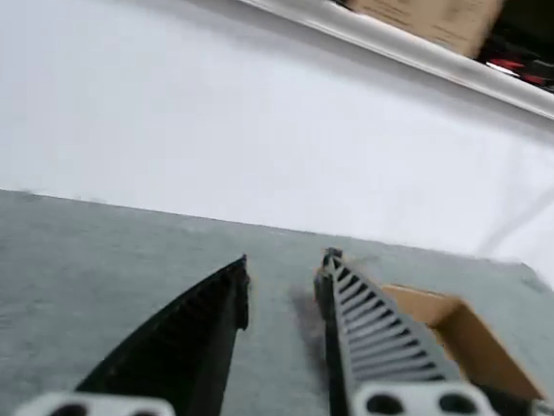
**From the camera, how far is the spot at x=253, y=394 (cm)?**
30.2 cm

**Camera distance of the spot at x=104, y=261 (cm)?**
37.7 cm

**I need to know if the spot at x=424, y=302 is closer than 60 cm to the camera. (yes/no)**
yes

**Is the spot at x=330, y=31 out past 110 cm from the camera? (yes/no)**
no

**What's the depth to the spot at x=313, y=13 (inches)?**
16.4 in

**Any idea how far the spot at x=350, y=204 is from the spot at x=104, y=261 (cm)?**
32.1 cm

